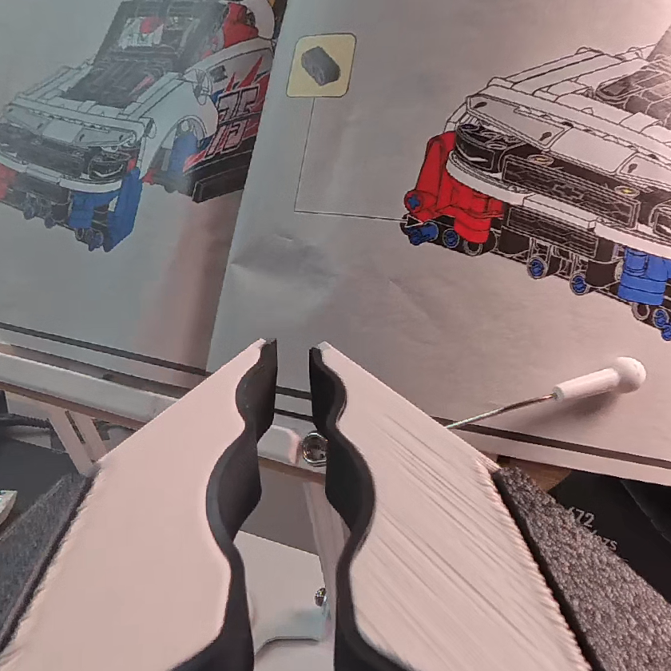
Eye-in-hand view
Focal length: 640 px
the spot at pixel (532, 216) camera depth - 191 millimetres
depth to the spot at pixel (509, 204) - 192 millimetres
the spot at pixel (132, 330) camera depth - 223 millimetres
nearer the camera, the spot at pixel (157, 661) or the spot at pixel (491, 33) - the spot at pixel (157, 661)
direct distance the spot at pixel (132, 330)–the spot at pixel (509, 204) - 129 millimetres
depth to the spot at pixel (178, 607) - 70 millimetres
the spot at pixel (157, 661) distance from the spot at pixel (178, 607) - 7 millimetres
measured depth of the spot at pixel (541, 323) - 188 millimetres
